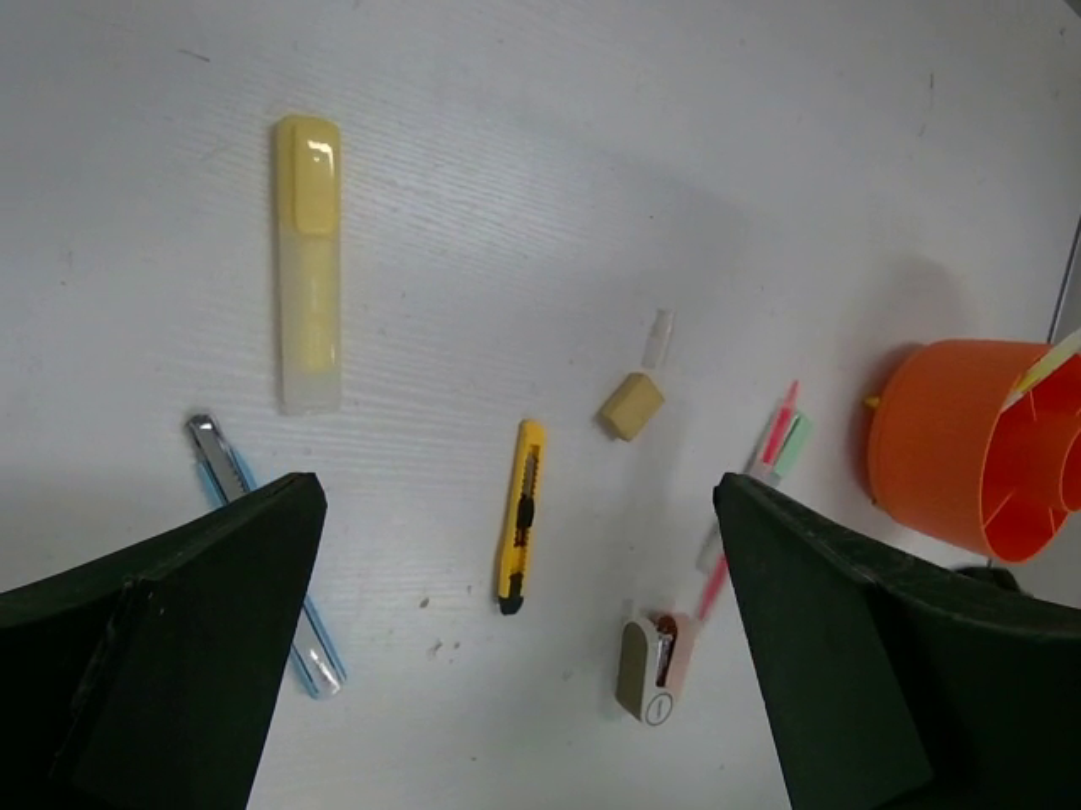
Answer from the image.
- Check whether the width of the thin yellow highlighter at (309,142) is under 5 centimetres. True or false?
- True.
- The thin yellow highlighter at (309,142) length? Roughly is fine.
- Approximately 12 centimetres.
